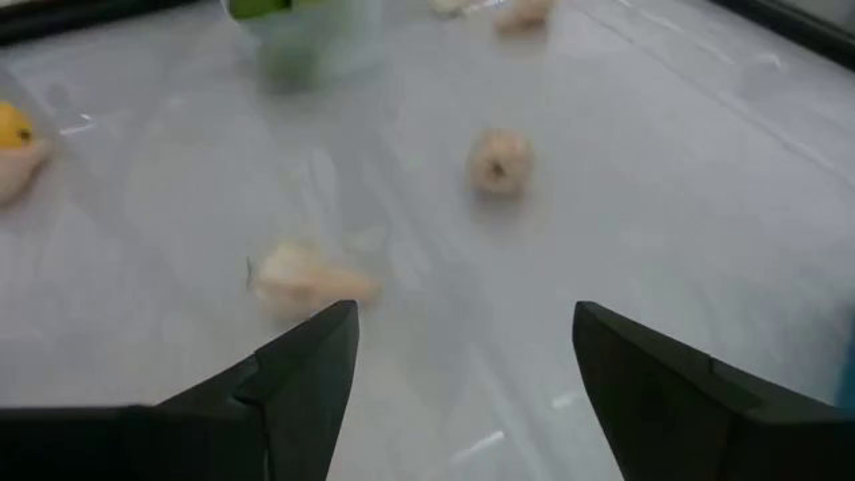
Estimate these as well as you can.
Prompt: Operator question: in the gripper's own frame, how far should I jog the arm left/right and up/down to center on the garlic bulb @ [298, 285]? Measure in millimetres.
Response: The gripper should go 78 mm to the left and 41 mm down.

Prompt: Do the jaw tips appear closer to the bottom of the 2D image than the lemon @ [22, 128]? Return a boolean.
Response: True.

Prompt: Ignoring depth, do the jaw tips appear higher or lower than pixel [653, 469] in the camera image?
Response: The jaw tips are higher in the camera image.

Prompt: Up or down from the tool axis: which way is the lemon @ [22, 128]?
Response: To aim directly at the lemon @ [22, 128], the end effector must shift, in its own frame, up.

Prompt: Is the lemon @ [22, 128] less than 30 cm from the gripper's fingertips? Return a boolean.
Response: False

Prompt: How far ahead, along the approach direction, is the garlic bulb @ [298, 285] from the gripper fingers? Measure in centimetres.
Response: About 10.2 cm along the axis.

